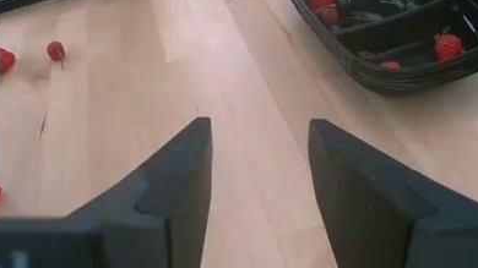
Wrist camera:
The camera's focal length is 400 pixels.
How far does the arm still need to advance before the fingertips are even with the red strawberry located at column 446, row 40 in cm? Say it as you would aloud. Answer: Twenty-eight centimetres.
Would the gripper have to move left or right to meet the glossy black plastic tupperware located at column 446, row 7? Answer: Right.
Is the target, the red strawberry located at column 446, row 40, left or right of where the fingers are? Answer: Right.
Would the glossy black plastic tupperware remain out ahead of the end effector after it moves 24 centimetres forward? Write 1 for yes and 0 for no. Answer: 1
